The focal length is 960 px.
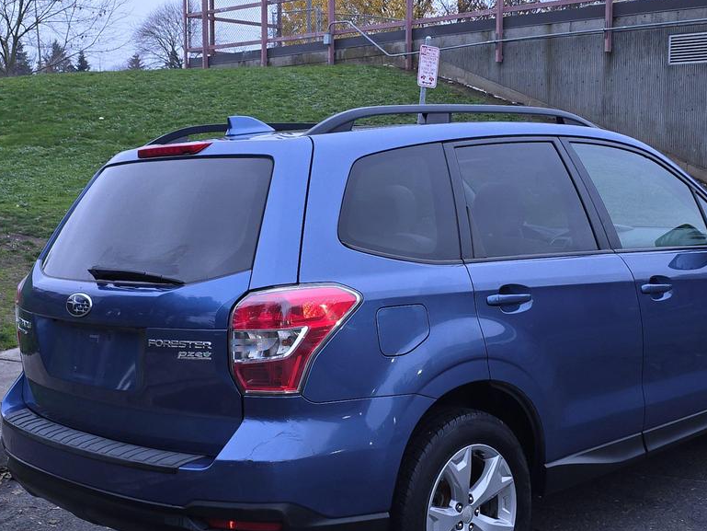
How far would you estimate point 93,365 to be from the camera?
3309 mm

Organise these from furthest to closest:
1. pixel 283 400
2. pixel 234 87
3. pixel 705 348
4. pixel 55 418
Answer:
pixel 234 87, pixel 705 348, pixel 55 418, pixel 283 400

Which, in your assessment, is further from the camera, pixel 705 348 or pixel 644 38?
pixel 644 38

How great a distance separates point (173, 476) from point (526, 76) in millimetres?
18161

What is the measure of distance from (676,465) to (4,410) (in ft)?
11.1

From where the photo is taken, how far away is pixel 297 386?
9.56ft

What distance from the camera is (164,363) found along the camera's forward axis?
3.08 metres

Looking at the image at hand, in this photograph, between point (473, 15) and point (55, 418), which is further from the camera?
point (473, 15)

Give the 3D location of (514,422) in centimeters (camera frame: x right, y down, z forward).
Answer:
(61, 60, 367)

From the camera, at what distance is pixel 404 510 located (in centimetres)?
309

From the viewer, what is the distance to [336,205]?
320 cm

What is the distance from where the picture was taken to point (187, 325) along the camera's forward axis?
9.92 feet

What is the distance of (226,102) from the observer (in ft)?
65.7

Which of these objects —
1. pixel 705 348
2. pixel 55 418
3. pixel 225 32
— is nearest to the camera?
pixel 55 418

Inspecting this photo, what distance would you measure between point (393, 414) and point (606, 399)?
4.12 ft

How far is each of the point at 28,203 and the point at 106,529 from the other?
30.3 feet

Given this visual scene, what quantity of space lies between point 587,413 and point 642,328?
49 cm

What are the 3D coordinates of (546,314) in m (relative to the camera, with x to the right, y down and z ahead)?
(0.73, 0.18, 3.63)

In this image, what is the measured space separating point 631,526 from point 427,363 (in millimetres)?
1675

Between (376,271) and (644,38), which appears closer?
(376,271)

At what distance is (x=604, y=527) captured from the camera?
4216 mm

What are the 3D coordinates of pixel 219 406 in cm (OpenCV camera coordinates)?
(-42, 44, 298)

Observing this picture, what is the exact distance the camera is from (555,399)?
145 inches
